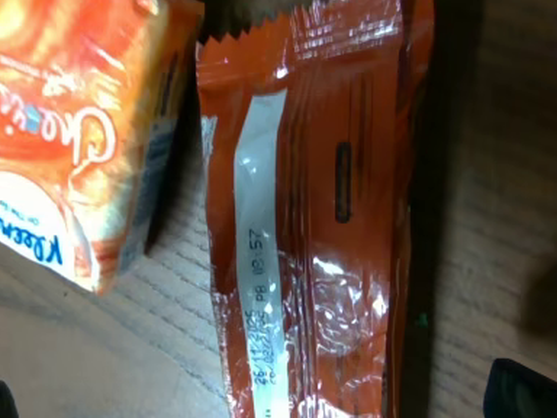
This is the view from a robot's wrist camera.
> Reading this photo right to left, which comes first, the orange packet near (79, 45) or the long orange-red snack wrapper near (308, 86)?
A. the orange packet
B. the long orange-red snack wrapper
B
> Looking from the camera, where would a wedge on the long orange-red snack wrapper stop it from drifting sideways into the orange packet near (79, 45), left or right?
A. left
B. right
A
